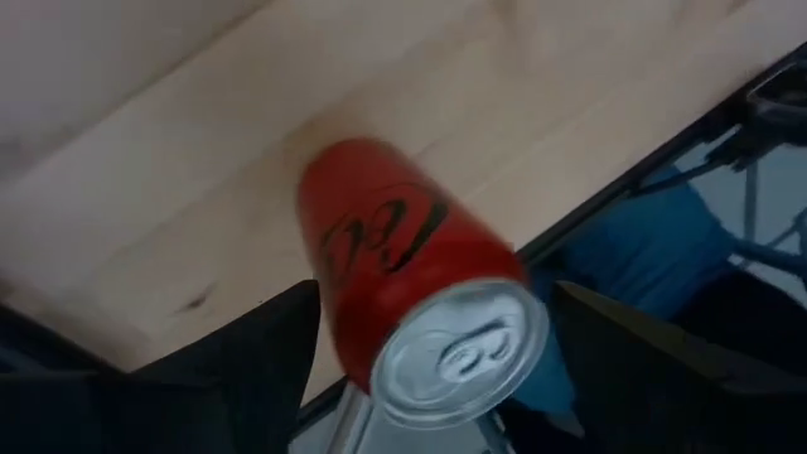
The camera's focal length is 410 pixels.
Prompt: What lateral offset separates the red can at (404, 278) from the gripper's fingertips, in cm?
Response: 1.1 cm to the left

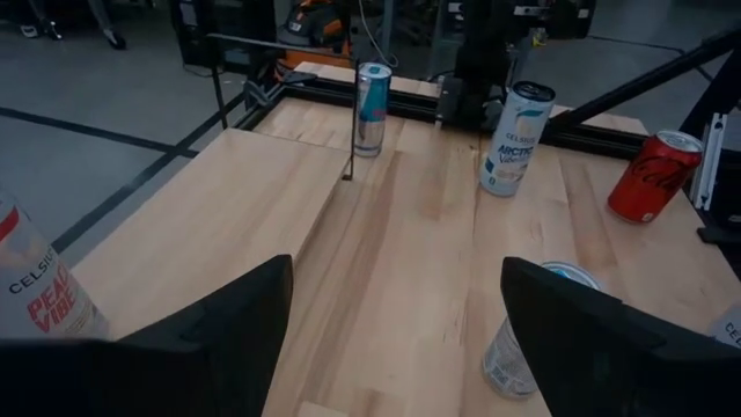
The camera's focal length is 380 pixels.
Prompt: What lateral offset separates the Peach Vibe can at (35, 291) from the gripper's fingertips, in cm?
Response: 22.9 cm to the left

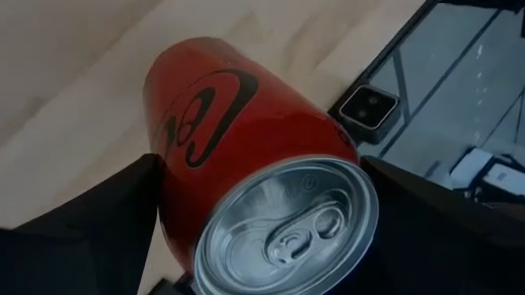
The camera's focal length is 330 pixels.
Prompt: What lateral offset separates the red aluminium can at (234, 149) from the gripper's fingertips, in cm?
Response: 1.1 cm to the left

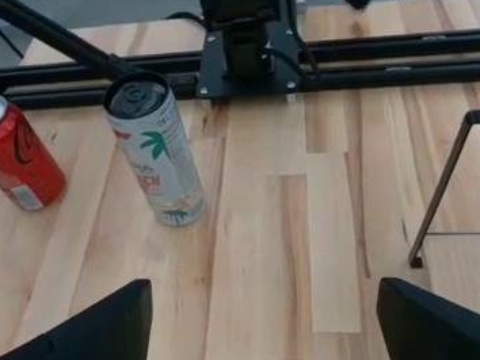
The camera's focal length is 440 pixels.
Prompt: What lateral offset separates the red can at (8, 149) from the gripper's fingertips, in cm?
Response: 23.2 cm to the left

